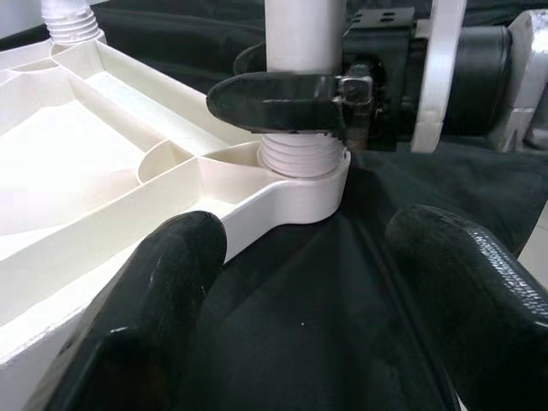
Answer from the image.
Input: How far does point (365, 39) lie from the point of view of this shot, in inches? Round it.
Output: 6 inches
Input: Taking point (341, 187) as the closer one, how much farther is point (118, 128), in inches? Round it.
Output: 2 inches
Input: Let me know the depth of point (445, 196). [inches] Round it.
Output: 9 inches
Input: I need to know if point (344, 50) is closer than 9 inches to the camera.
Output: yes
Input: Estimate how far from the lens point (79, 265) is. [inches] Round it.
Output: 7 inches
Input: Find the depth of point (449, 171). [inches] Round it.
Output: 10 inches
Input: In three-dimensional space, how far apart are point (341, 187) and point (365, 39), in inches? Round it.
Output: 3 inches
